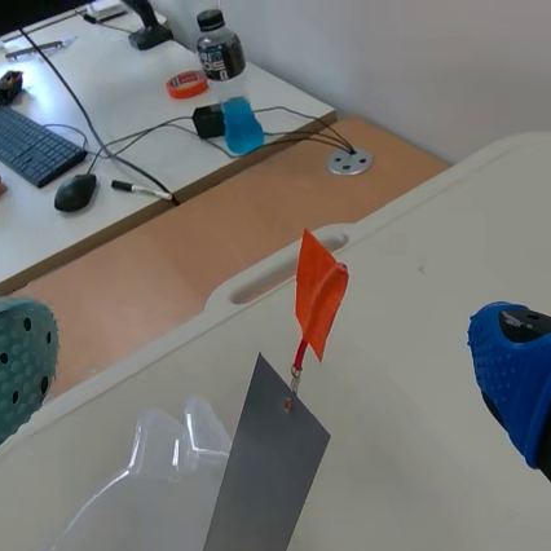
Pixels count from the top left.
> To get the blue solution over to the mouse, would it have to go right or left in the image?
left
> Left or right: which way does the mouse travel to reach the bottle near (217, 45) in this shot?
right
> Would a finger opening of 7.8 cm be too small for the blue solution?
no
> Does the mouse have a width below 10 cm?
yes
> Is the bottle down or up from the mouse as it appears in the image?
up
> In this photo, which way must the bottle travel vertically to reach the blue solution: up or down?
down
